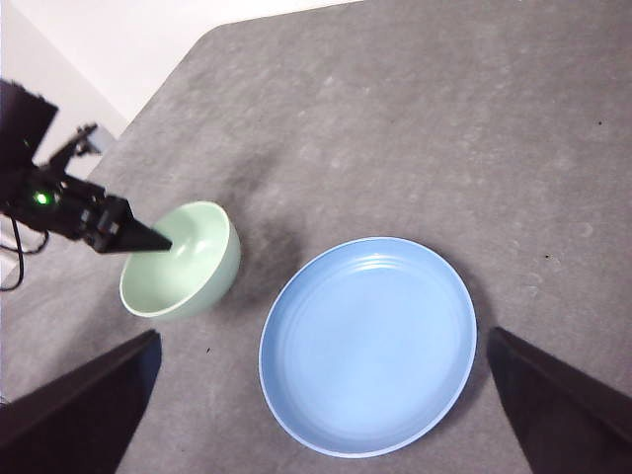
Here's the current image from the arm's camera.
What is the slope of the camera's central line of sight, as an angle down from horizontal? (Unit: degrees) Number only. 46
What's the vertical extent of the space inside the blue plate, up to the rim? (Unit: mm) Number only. 21
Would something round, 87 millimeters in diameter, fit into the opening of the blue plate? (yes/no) yes
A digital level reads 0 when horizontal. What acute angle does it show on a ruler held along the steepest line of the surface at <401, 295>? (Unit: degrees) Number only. 5
